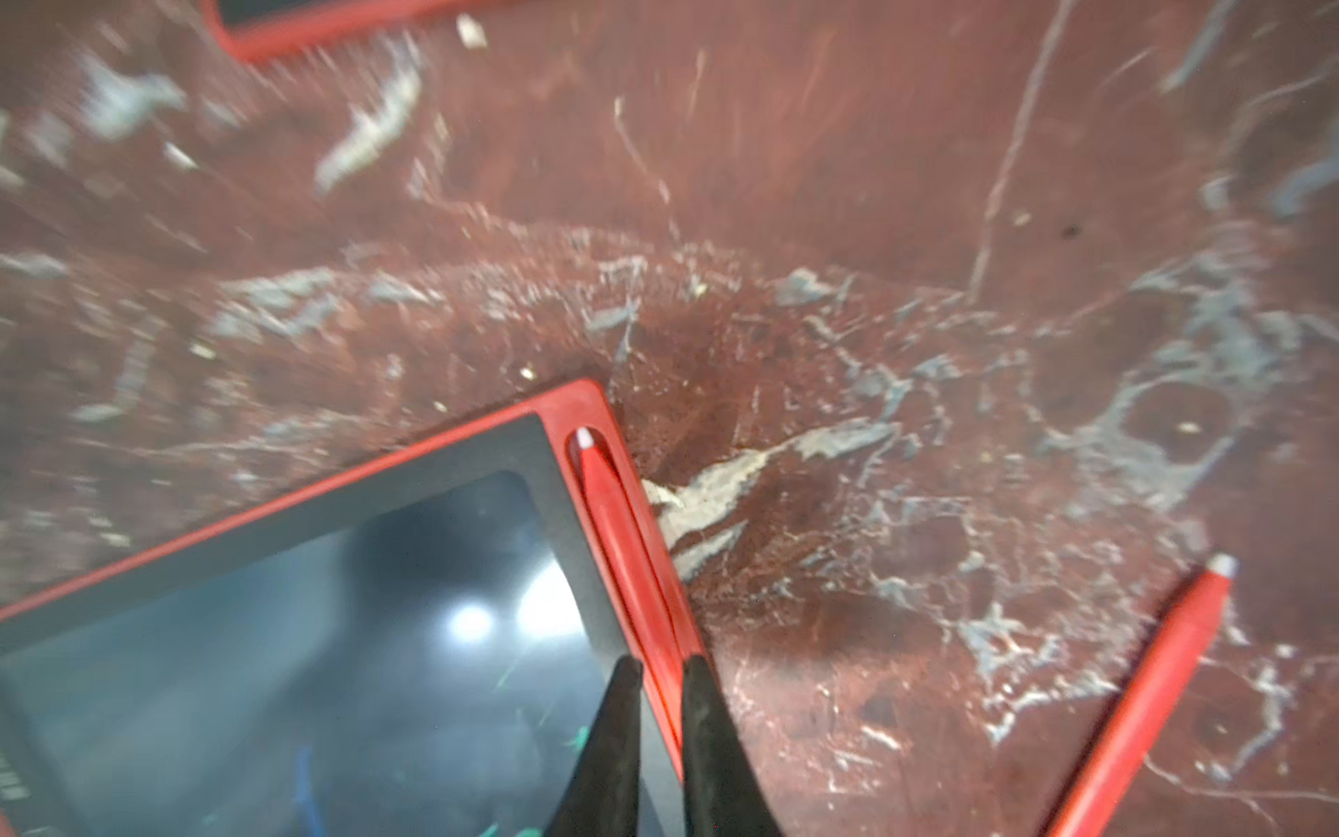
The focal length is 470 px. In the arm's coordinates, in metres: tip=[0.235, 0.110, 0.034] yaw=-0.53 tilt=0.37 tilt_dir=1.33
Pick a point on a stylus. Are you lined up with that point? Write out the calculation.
Stylus: pixel (615, 535)
Spot straight below the gripper: (668, 633)
Offset right in the picture ≈ -0.013 m
Offset up in the picture ≈ 0.022 m
Picture right, in the arm's axes = (cos(yaw), sin(yaw)) = (cos(-0.53), sin(-0.53)) = (0.863, -0.506)
Picture up, in the arm's axes = (-sin(yaw), cos(yaw)) = (0.506, 0.863)
Move = offset right × picture right + offset up × picture up = -0.013 × (0.863, -0.506) + 0.022 × (0.506, 0.863) = (0.000, 0.026) m
Target = tip + move = (0.235, 0.110) + (0.000, 0.026) = (0.235, 0.136) m
Distance to move = √(0.000² + 0.026²) = 0.026 m
Lined up (within 0.02 m)? 0.026 ≥ 0.02, so no
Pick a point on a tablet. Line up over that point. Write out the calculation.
Tablet: pixel (326, 636)
Spot straight below the gripper: (668, 633)
Offset right in the picture ≈ -0.090 m
Offset up in the picture ≈ -0.009 m
Picture right, in the arm's axes = (cos(yaw), sin(yaw)) = (cos(-0.53), sin(-0.53)) = (0.863, -0.506)
Picture up, in the arm's axes = (-sin(yaw), cos(yaw)) = (0.506, 0.863)
Move = offset right × picture right + offset up × picture up = -0.090 × (0.863, -0.506) + (-0.009) × (0.506, 0.863) = (-0.082, 0.038) m
Target = tip + move = (0.235, 0.110) + (-0.082, 0.038) = (0.153, 0.148) m
Distance to move = √((-0.082)² + 0.038²) = 0.090 m
Already lined up (within 0.02 m)? 0.090 ≥ 0.02, so no
